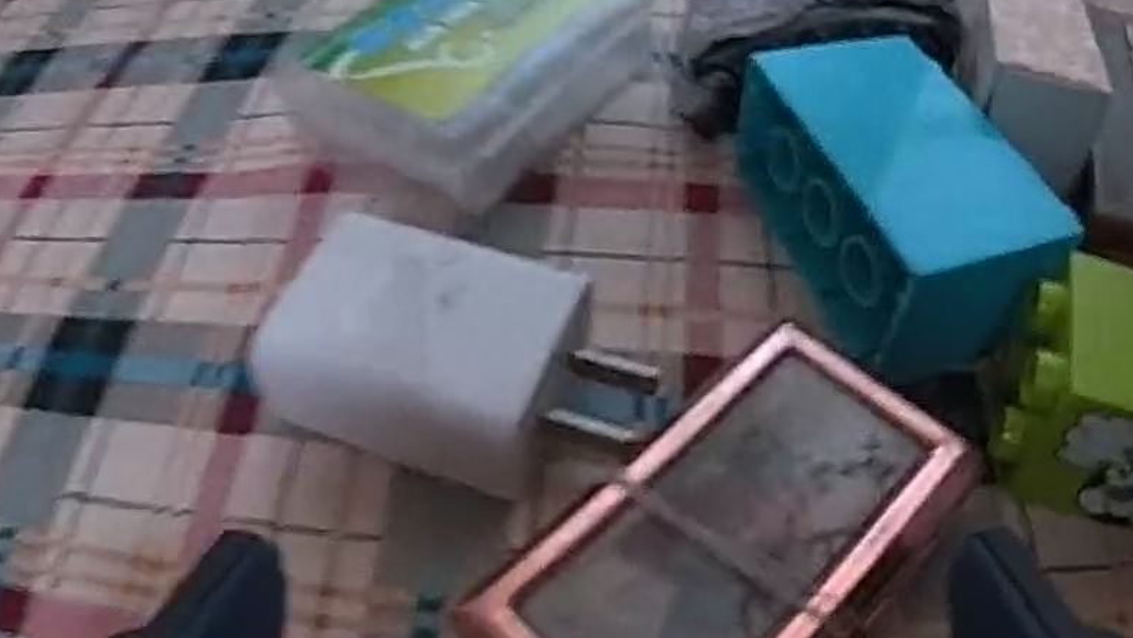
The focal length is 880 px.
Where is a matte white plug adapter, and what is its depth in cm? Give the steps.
Position in the image: (425, 351)
Opposite edges: (419, 471), (493, 248)
Size in the image = √((493 - 419)² + (471 - 248)²) = 235 px
Physical size ≈ 3.9 cm
Distance = focal length × physical size / size in the image = 880 × 3.9 / 235 = 14.6 cm
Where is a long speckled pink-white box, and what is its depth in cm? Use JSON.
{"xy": [1031, 19], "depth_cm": 16.7}
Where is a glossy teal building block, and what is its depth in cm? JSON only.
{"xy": [908, 199], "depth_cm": 14.3}
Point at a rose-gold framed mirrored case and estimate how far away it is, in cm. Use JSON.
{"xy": [728, 567], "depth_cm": 11.5}
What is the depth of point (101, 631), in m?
0.121
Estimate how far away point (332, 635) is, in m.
0.124
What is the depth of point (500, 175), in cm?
17.5
